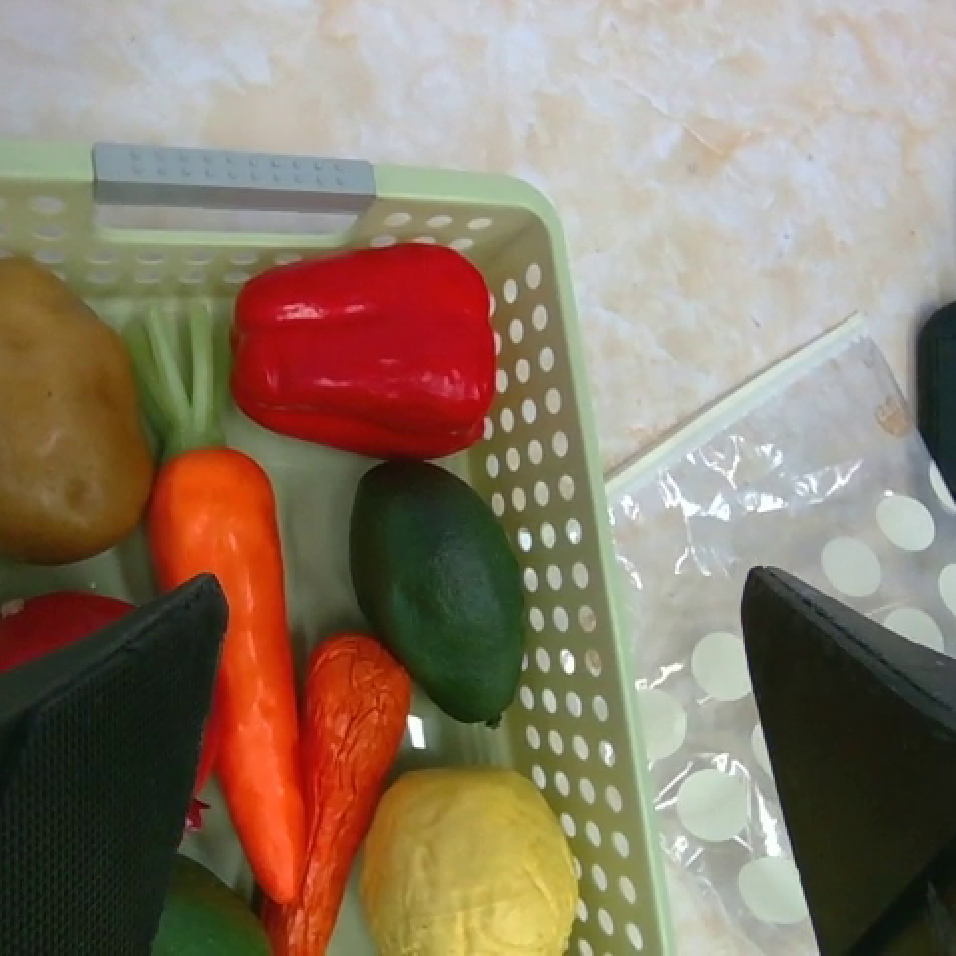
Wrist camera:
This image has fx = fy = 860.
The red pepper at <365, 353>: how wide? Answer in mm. approx. 84 millimeters
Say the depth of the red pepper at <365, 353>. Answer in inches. approx. 10.7 inches
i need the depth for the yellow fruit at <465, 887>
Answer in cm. approx. 25.5 centimeters
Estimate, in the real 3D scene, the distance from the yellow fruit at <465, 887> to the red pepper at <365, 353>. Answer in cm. approx. 16.5 centimeters
